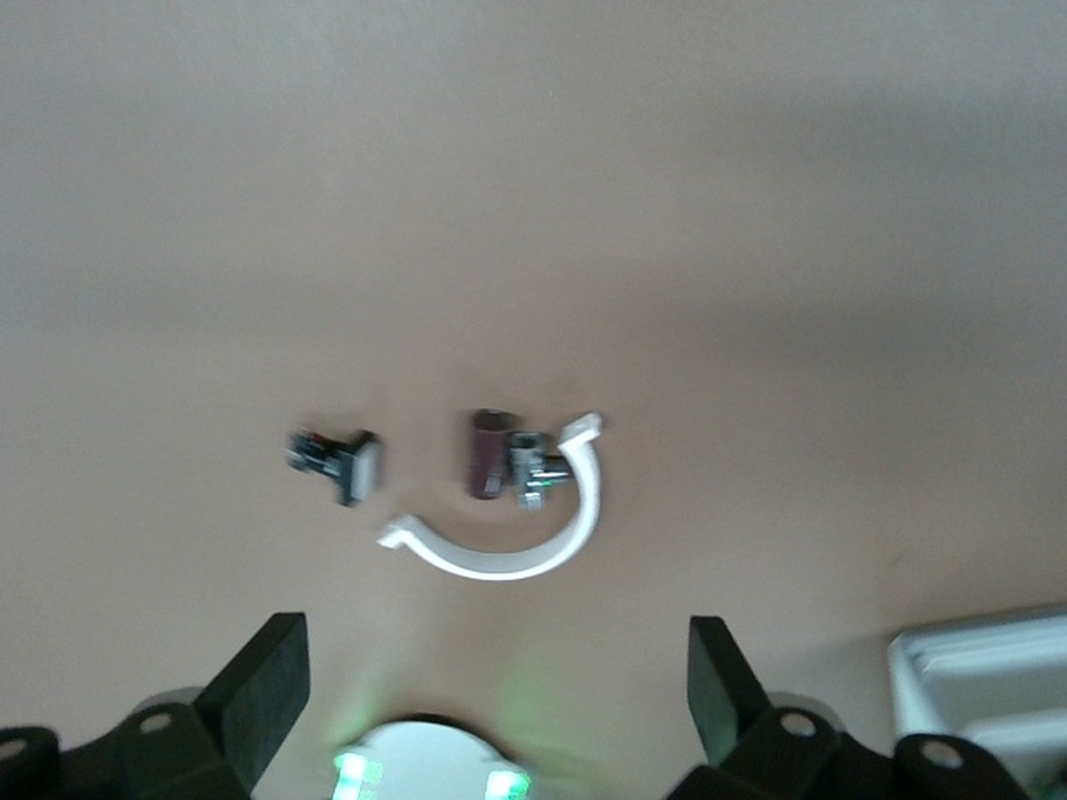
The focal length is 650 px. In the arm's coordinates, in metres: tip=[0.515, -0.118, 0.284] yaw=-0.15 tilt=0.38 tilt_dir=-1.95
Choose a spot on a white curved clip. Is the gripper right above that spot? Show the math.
White curved clip: pixel (405, 532)
Spot straight below the gripper: (560, 305)
Offset right in the picture ≈ -0.122 m
Offset up in the picture ≈ -0.182 m
Picture right, in the arm's axes = (cos(yaw), sin(yaw)) = (cos(-0.15), sin(-0.15)) = (0.989, -0.149)
Picture up, in the arm's axes = (-sin(yaw), cos(yaw)) = (0.149, 0.989)
Move = offset right * picture right + offset up * picture up = -0.122 * (0.989, -0.149) + (-0.182) * (0.149, 0.989) = (-0.148, -0.162) m
Target = tip + move = (0.515, -0.118) + (-0.148, -0.162) = (0.367, -0.280) m
Length of the move = sqrt((-0.148)^2 + (-0.162)^2) = 0.219 m
Lined up (within 0.02 m)? 0.219 >= 0.02, so no
